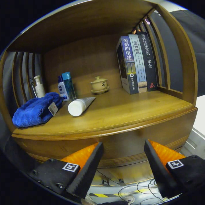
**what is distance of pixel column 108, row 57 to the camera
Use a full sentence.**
Seen from the camera, pixel column 108, row 57 lies at a depth of 17.7 inches.

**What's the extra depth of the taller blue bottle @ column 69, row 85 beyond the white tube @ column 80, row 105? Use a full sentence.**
The camera's distance to the taller blue bottle @ column 69, row 85 is greater than its distance to the white tube @ column 80, row 105 by 7.5 inches.

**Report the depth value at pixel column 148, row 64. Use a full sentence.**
In this image, the depth of pixel column 148, row 64 is roughly 10.4 inches.

